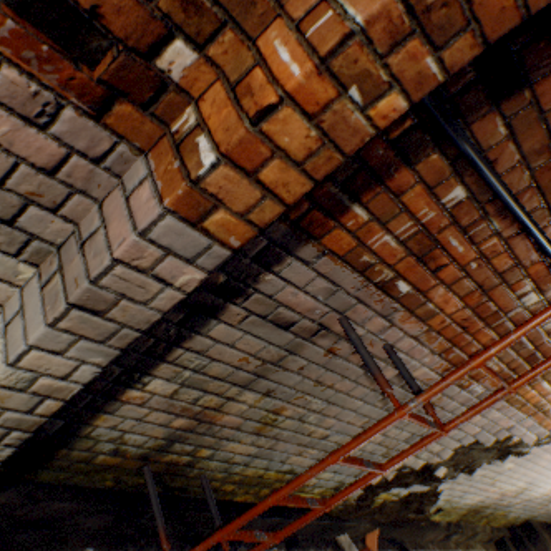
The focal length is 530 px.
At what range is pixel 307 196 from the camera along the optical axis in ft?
5.44

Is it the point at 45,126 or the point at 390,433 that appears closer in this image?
the point at 45,126

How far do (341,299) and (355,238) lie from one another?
1.12 ft

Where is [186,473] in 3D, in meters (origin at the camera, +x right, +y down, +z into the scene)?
(-0.49, 1.07, 2.80)

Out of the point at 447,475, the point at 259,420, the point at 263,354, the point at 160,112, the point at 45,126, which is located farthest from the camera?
the point at 447,475

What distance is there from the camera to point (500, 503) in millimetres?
6522

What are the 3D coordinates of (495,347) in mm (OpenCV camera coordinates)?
(718, 243, 1860)

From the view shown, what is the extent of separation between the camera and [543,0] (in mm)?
1129

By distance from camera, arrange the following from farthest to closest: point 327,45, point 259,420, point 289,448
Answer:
point 289,448
point 259,420
point 327,45

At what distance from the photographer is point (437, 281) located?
2.30 meters

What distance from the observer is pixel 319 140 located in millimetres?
1222

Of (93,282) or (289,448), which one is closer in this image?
(93,282)

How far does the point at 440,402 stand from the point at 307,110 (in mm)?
2675

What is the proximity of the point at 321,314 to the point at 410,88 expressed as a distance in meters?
1.13

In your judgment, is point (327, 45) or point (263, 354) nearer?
point (327, 45)

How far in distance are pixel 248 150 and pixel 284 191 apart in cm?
17

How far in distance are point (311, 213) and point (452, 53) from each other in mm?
663

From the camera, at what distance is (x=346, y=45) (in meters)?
1.07

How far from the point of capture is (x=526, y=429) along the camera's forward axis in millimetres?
4494

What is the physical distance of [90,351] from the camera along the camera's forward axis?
1461 mm

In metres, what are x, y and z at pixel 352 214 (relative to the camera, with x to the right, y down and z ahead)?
(0.24, -0.20, 1.80)

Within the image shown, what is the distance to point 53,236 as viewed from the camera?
4.59 ft

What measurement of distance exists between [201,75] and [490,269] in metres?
1.63
